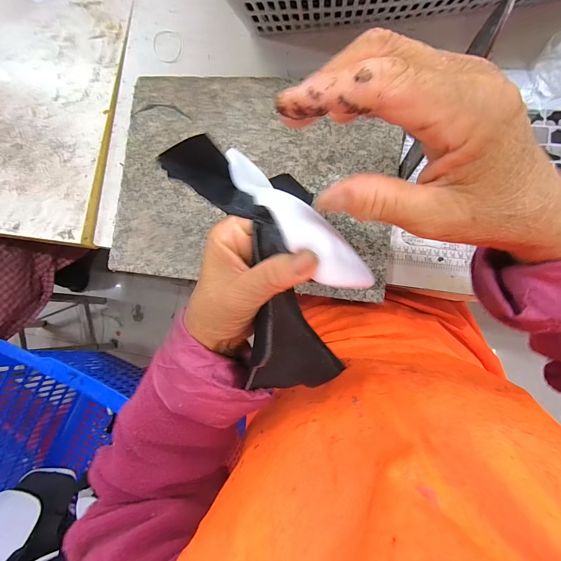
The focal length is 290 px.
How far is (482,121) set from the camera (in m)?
0.105

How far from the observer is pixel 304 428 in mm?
195

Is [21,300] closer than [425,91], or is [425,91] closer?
[425,91]

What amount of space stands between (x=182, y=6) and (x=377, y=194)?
0.552 meters

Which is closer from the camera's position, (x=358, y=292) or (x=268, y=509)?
(x=268, y=509)

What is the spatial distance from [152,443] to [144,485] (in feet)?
0.101

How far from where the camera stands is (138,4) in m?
0.478

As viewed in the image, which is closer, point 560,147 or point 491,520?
point 491,520

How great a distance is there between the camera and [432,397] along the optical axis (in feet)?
0.594

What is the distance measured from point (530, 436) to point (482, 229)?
11.3 centimetres

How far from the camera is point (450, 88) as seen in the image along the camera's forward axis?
10.3cm

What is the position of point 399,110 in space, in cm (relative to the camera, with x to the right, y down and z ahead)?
(4.4, -6.3, 10.7)

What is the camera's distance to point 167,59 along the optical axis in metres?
0.464

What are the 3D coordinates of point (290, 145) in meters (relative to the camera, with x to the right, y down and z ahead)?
(0.014, -0.185, 0.399)

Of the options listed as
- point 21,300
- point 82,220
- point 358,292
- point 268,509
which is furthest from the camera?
point 21,300

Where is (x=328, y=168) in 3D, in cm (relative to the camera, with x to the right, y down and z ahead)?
(6.4, -15.1, 38.9)

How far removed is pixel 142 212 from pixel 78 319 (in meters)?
0.878

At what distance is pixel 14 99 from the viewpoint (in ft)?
1.628

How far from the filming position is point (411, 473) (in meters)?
0.145

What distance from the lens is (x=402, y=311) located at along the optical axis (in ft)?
1.441

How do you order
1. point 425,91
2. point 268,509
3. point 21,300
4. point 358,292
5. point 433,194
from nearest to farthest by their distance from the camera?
point 425,91 → point 433,194 → point 268,509 → point 358,292 → point 21,300

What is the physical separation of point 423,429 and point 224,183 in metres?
0.198

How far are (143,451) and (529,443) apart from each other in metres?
0.257
